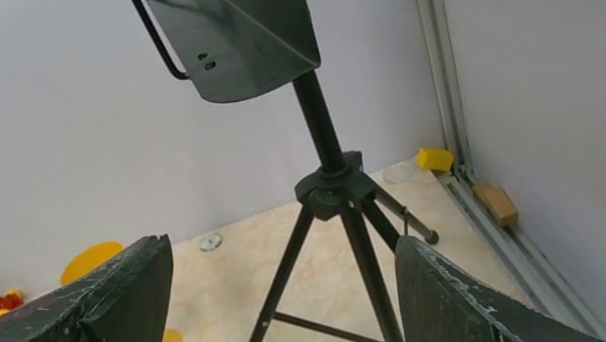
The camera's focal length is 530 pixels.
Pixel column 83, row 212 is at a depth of 852 mm.
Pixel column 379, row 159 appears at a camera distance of 888 mm.
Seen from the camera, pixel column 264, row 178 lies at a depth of 876 mm.
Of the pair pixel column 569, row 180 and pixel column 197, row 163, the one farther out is pixel column 197, row 163.
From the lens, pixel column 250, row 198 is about 889 mm away.
